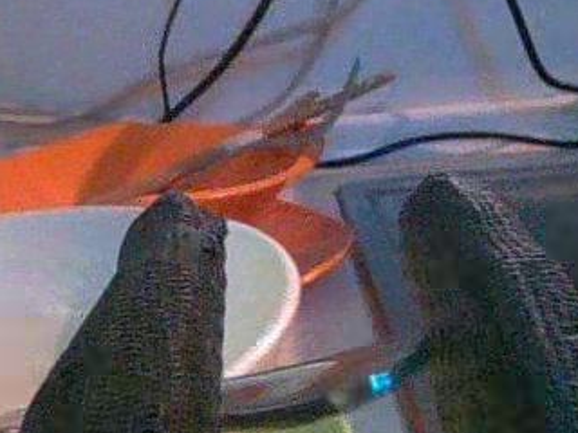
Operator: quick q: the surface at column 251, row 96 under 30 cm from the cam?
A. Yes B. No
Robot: B
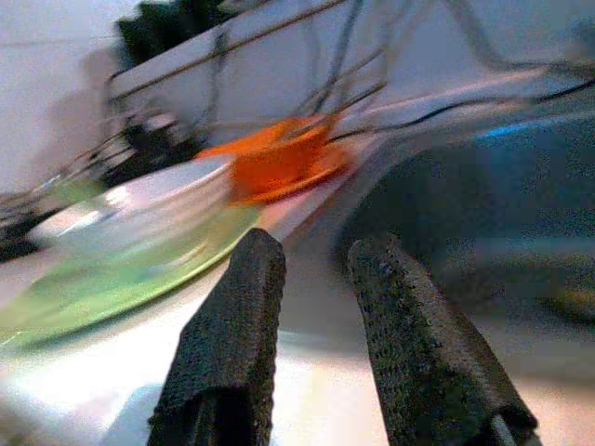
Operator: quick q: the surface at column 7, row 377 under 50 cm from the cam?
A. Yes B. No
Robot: A
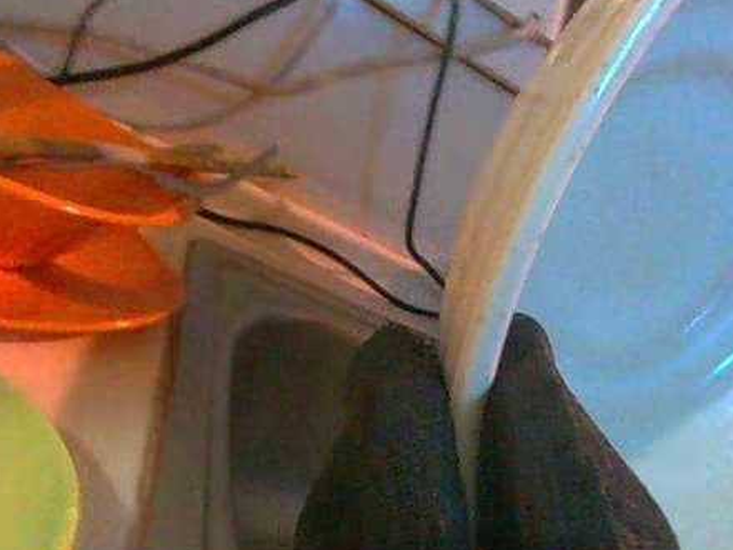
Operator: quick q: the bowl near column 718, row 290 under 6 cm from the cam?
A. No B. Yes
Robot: A
